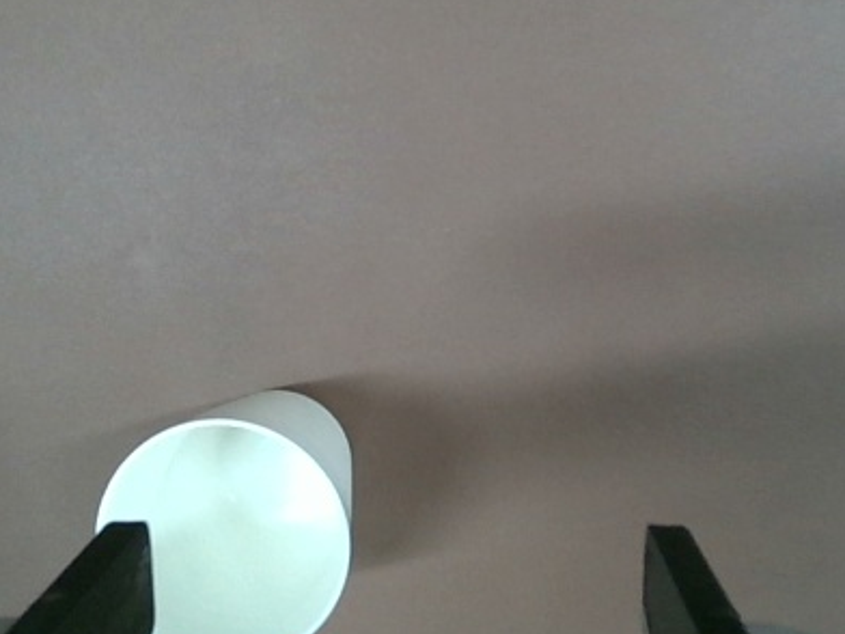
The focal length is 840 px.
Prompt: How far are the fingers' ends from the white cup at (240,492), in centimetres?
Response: 18.4

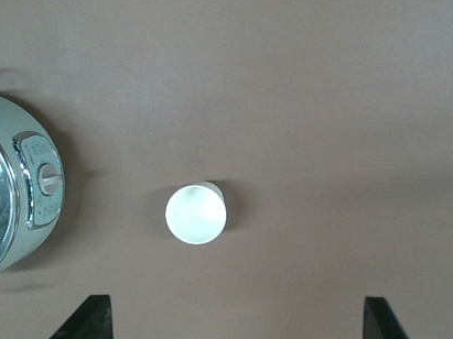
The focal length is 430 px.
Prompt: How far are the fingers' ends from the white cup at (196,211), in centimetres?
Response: 39.2

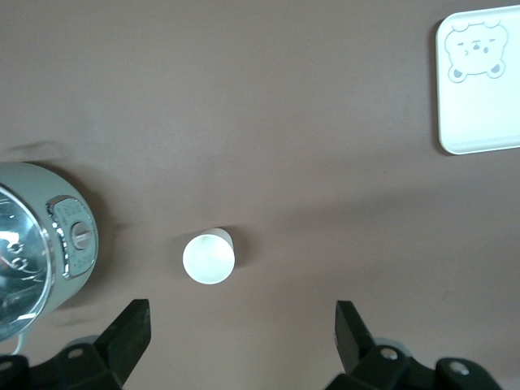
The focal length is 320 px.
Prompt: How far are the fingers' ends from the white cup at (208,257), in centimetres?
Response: 32.3

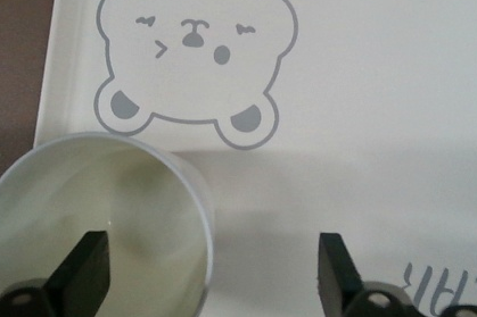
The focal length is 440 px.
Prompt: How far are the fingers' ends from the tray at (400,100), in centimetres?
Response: 11.9

